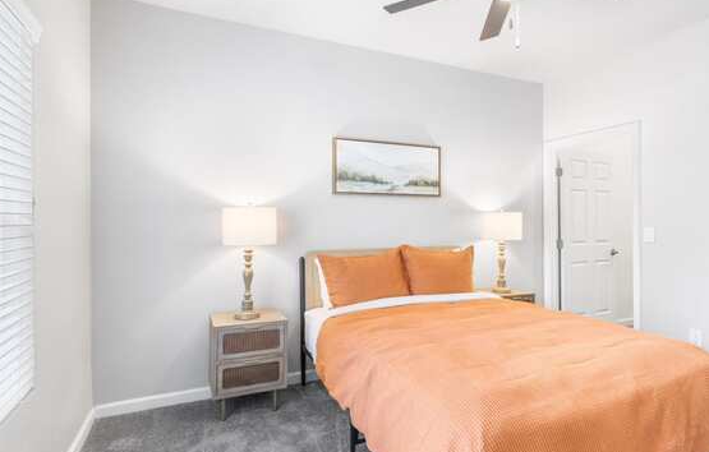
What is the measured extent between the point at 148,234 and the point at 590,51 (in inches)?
151

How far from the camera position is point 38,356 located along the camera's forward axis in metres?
1.87

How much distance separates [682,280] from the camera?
3059mm

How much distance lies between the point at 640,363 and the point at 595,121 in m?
2.76

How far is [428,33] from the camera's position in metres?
3.18

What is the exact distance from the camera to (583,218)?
420cm

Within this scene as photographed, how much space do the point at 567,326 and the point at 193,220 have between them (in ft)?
8.26

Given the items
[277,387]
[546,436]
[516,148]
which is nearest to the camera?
[546,436]

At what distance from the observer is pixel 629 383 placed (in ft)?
5.04

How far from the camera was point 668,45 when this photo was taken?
3099 mm

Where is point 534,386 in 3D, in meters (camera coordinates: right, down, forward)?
(0.67, 0.59, 1.49)

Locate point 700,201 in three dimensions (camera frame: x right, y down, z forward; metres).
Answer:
(2.60, -0.19, 2.93)

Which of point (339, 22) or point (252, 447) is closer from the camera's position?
point (252, 447)

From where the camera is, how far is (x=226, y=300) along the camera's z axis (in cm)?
306

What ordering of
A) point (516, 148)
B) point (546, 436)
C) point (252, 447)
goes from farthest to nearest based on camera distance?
point (516, 148), point (252, 447), point (546, 436)

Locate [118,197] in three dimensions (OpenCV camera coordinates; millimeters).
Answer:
(-1565, -194, 2800)

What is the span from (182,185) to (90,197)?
544mm

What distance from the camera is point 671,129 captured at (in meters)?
3.11

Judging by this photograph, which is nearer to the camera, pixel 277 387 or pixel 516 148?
pixel 277 387

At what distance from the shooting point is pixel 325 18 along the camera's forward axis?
298cm

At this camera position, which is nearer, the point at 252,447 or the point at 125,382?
the point at 252,447

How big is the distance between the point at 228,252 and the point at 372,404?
1721 mm

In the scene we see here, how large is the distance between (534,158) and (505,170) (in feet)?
1.39
